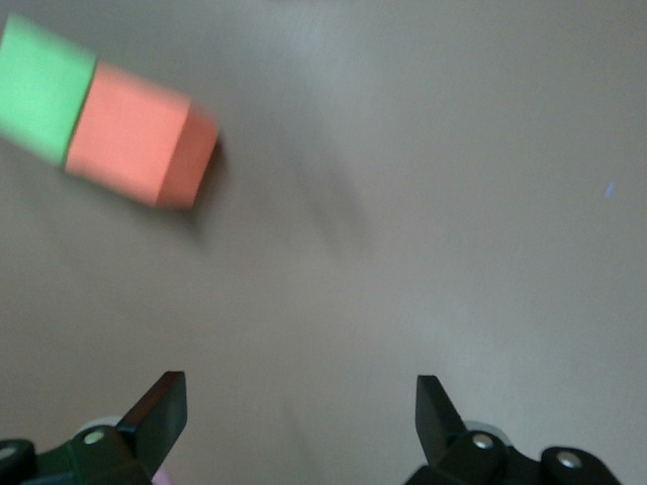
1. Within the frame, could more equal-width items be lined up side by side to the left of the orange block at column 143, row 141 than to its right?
No.
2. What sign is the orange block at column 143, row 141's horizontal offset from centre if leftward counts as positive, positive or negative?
Positive.
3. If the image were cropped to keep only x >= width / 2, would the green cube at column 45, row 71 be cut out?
Yes.
